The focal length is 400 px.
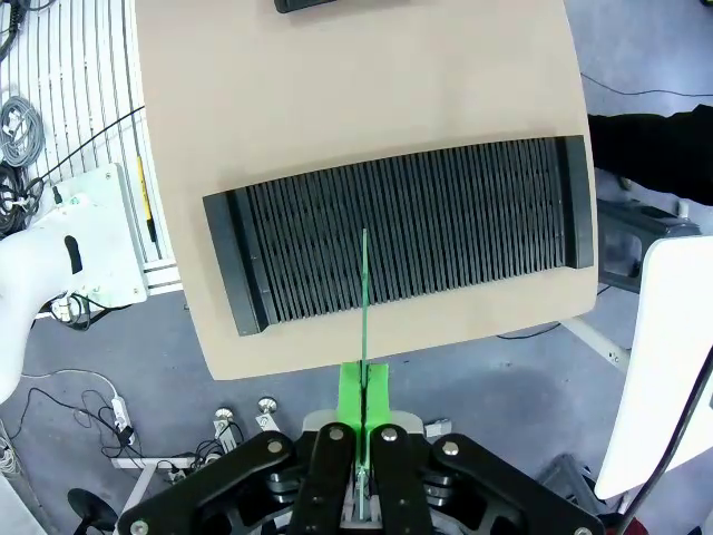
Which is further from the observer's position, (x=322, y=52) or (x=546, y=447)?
(x=546, y=447)

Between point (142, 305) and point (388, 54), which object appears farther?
point (142, 305)

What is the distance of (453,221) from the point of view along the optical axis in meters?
0.49

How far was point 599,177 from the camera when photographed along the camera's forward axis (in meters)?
1.42

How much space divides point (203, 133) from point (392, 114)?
0.24m

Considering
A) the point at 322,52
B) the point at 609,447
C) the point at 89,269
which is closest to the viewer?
the point at 322,52

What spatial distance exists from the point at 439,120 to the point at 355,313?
10.83 inches

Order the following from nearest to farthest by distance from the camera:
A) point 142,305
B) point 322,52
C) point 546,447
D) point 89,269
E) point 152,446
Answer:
point 322,52 < point 89,269 < point 142,305 < point 152,446 < point 546,447

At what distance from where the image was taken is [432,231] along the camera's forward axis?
1.601 ft

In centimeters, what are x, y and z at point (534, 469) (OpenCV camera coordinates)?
(95.6, 103.9, 183.9)

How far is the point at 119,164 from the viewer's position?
58.1cm

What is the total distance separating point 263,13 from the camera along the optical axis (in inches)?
16.55

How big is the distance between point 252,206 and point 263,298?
0.12 metres

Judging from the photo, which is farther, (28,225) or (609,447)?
(609,447)

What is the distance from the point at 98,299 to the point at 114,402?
1.23 metres

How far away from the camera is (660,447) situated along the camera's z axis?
67.8cm

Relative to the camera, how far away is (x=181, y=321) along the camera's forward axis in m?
1.48

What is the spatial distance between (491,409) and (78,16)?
1.99 meters

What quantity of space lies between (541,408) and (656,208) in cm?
106.0

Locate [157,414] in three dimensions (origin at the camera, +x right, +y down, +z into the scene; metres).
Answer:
(-0.903, 0.618, 1.579)

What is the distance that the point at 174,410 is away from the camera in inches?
62.16

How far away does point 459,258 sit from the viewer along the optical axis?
1.635 ft

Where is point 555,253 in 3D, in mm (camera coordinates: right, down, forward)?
(272, -33, 503)
